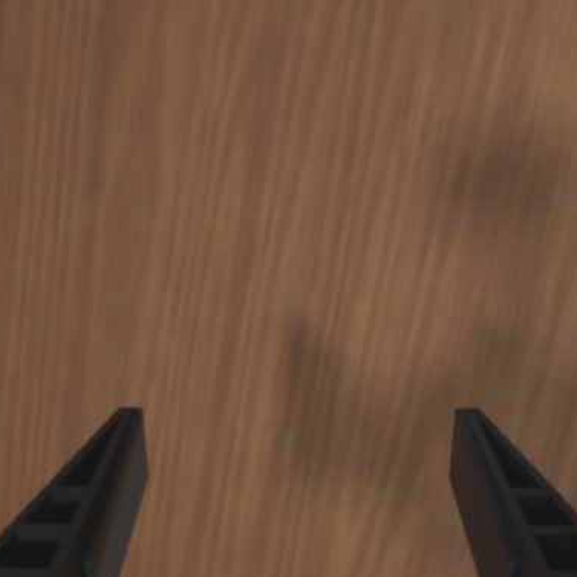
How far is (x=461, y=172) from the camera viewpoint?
0.817 ft

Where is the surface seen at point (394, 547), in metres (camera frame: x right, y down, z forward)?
(0.040, 0.098, 0.279)

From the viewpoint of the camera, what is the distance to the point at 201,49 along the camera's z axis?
0.889 feet

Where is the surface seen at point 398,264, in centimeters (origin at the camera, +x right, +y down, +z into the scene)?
(3.9, -0.9, 26.1)

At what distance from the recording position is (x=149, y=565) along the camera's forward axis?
0.32 m

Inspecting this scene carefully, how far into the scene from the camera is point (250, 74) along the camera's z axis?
267mm

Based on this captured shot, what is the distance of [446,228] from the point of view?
0.832 feet

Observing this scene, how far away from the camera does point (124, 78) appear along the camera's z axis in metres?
0.28

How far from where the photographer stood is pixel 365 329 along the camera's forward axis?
0.27 meters

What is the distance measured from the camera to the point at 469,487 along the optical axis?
0.448ft

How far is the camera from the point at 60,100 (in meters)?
0.29

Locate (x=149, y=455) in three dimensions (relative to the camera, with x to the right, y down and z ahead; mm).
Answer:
(-58, 70, 307)
